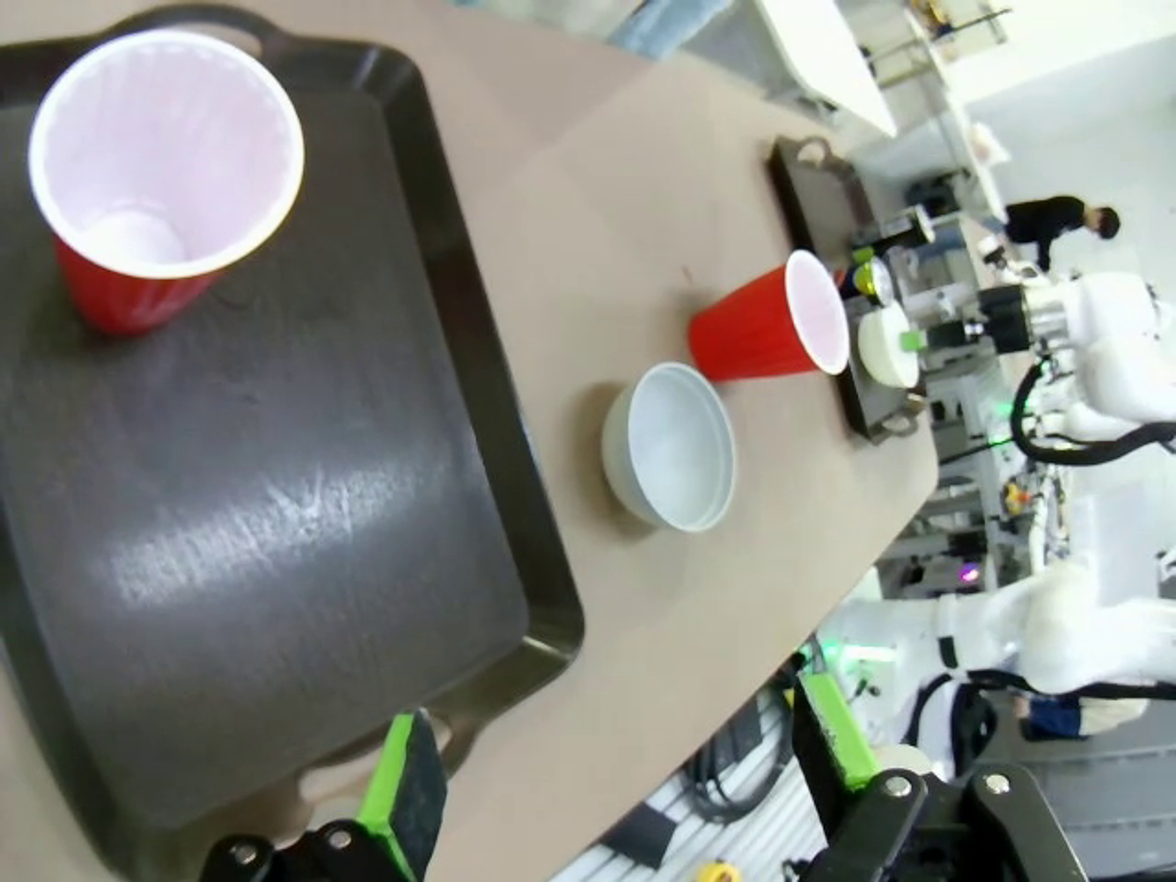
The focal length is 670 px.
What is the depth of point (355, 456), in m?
0.333
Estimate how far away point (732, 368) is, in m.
0.513
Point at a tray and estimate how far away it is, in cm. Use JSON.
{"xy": [280, 524], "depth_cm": 29.7}
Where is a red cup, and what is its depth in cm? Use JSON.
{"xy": [781, 326], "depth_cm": 45.1}
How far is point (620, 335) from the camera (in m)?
0.481
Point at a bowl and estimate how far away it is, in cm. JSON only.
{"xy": [667, 445], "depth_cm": 47.4}
